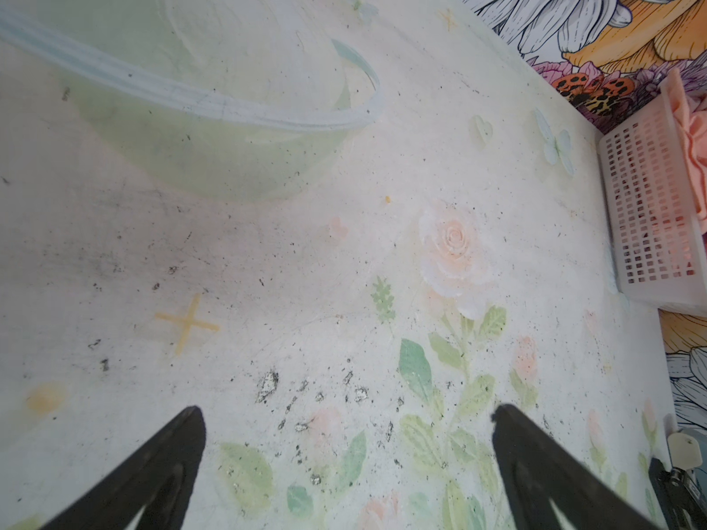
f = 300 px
> What is the depth value of the surface at <48, 503>?
(A) 13.3 cm
(B) 7.6 cm
(C) 2.5 cm
(D) 4.4 cm
(A)
> How far is the surface at <575, 449> from me, looking through this camera?
(A) 35.3 cm
(B) 20.9 cm
(A)
> Which is the more faraway one, the surface at <151, 80> or the surface at <499, 244>?
(A) the surface at <499, 244>
(B) the surface at <151, 80>
(A)
> Give me the direct distance from the surface at <219, 182> to the surface at <236, 371>.
(A) 11.2 cm
(B) 21.2 cm
(C) 40.3 cm
(D) 76.5 cm
(A)
> Using depth, how far is the surface at <175, 317> from the surface at <48, 503>?
(A) 66.9 cm
(B) 33.7 cm
(C) 8.6 cm
(D) 17.0 cm
(C)
> How far is the surface at <499, 244> to the surface at <575, 449>?
(A) 24.0 cm
(B) 48.5 cm
(A)
